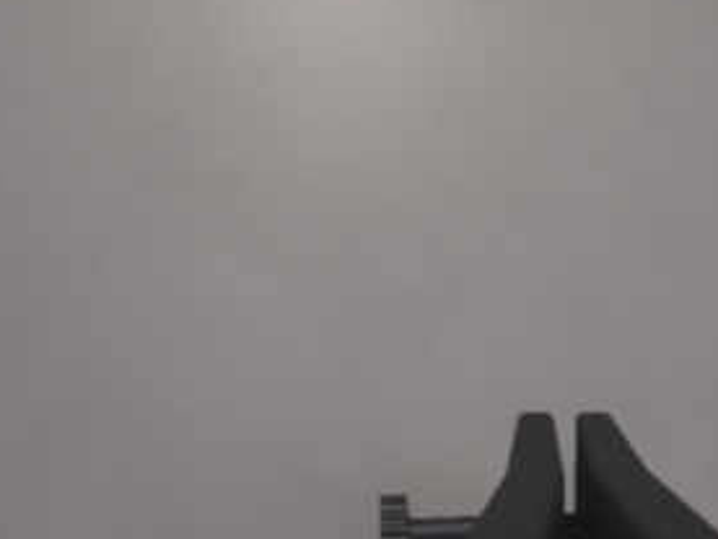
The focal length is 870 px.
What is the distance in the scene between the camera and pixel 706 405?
217 millimetres

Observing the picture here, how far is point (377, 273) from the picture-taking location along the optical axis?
231 mm

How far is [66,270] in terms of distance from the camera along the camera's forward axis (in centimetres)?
23.7

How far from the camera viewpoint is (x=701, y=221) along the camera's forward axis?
0.750 ft

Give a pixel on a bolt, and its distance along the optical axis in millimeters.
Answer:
(423, 535), 203 millimeters
